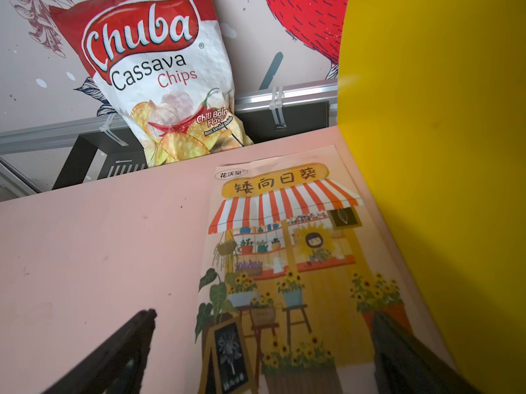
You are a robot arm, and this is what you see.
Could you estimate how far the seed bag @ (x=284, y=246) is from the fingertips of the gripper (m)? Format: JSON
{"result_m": 0.05}
